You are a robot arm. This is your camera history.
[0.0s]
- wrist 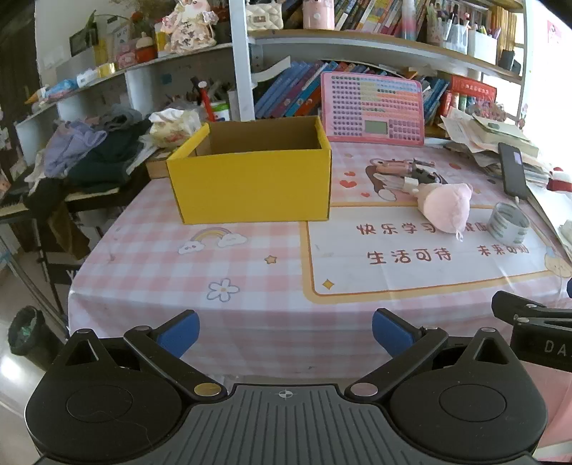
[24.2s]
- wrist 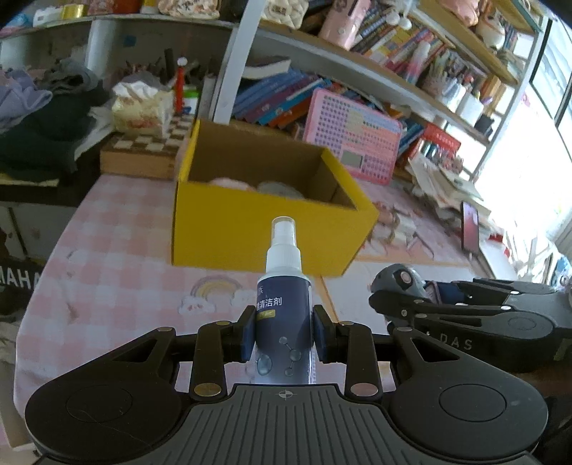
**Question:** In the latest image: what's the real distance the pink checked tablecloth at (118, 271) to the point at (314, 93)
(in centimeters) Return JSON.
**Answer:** {"estimate_cm": 62.0}

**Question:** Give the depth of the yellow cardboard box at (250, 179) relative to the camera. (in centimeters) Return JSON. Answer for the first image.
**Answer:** {"estimate_cm": 36.9}

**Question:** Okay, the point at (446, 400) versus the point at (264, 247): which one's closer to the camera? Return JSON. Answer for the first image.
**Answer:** {"estimate": "point at (446, 400)"}

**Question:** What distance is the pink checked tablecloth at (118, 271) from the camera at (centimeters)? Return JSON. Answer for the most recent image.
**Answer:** {"estimate_cm": 26.7}

